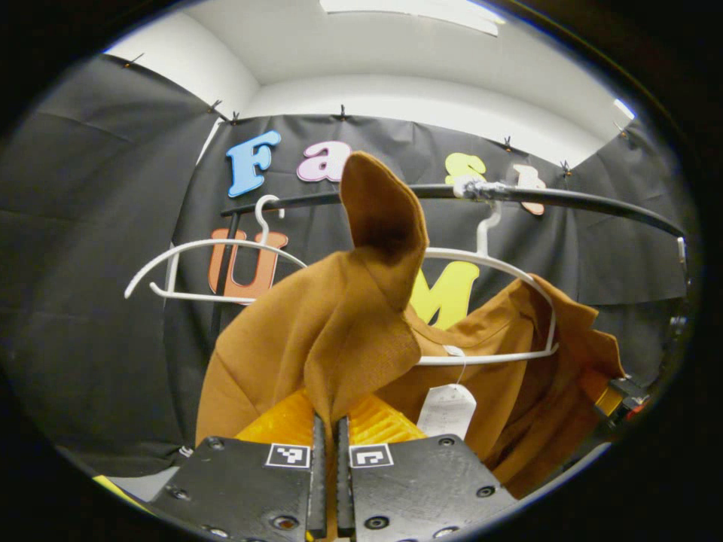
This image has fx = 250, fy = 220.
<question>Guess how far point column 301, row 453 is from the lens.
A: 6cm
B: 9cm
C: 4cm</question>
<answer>A</answer>
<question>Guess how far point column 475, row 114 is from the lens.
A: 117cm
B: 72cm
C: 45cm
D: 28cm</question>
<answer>A</answer>
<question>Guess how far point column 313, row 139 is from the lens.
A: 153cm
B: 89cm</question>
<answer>B</answer>
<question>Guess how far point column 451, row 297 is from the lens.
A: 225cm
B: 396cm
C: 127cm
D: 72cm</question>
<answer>D</answer>
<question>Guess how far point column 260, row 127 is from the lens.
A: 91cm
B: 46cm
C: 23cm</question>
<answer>A</answer>
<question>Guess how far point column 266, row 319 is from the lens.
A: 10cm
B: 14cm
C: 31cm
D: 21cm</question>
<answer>B</answer>
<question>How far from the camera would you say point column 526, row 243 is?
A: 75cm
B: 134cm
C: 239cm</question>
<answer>A</answer>
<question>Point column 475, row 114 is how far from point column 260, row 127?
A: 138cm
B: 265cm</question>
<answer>A</answer>
